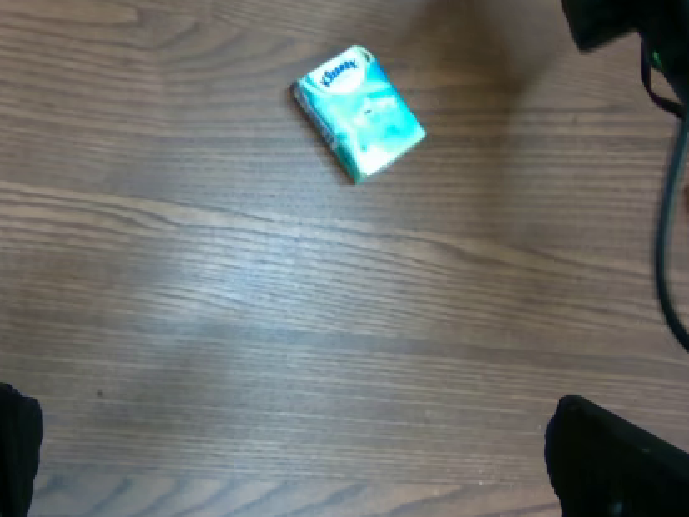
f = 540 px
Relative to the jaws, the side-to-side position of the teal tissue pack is 4 centimetres to the right.
